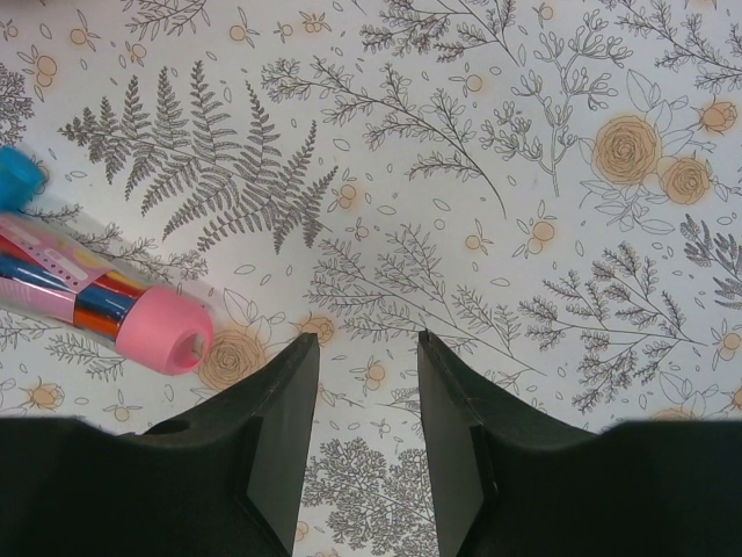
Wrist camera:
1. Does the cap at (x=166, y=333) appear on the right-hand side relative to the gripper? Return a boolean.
False
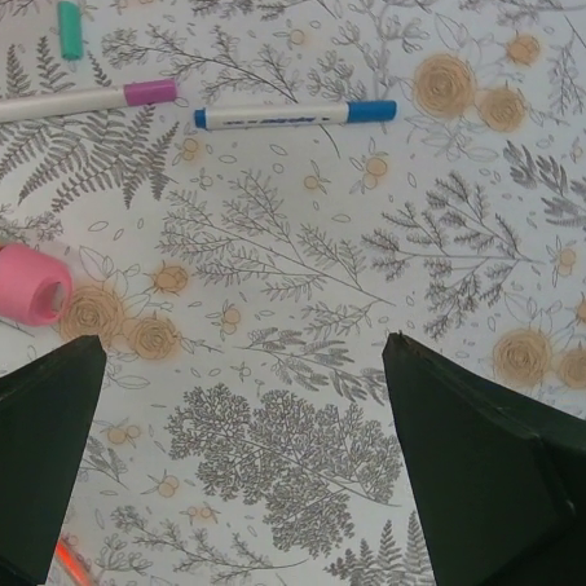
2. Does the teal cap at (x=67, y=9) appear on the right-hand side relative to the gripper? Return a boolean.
False
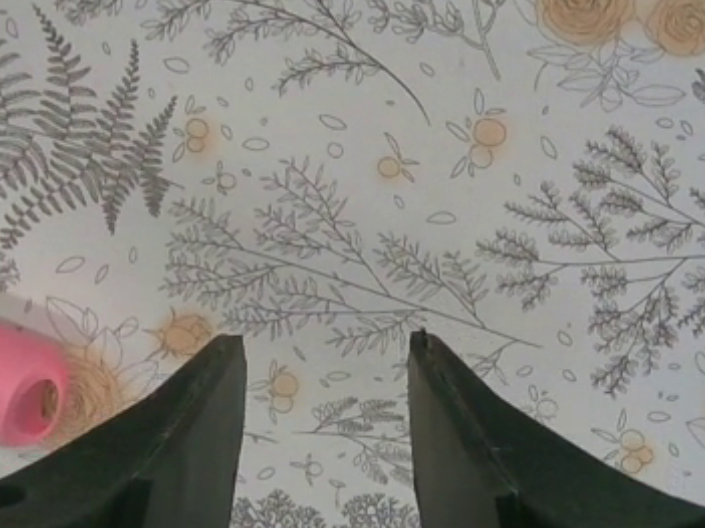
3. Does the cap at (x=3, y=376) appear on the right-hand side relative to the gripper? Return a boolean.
False
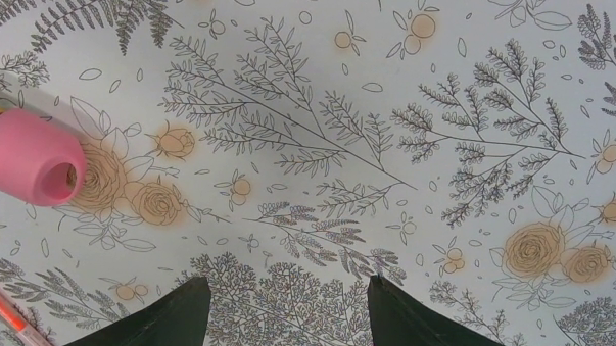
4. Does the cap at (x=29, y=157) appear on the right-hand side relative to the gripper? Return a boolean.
False
